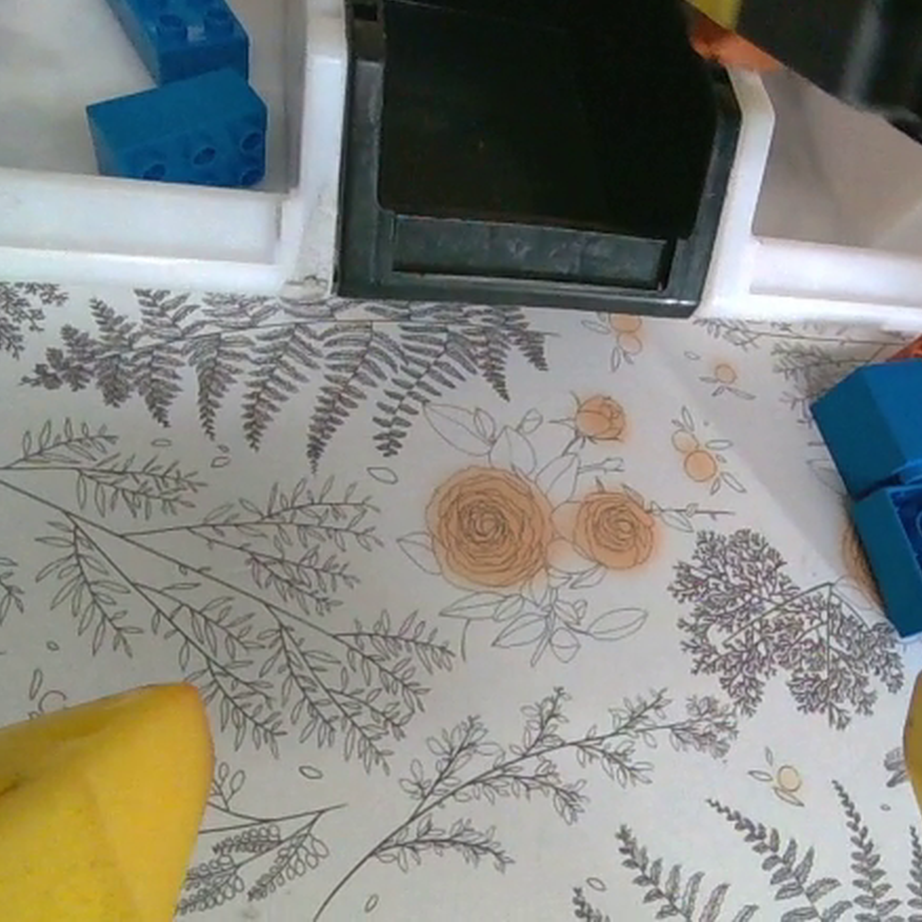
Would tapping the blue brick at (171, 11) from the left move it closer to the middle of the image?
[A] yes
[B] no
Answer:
A
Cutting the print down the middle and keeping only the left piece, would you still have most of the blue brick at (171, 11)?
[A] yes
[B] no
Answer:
A
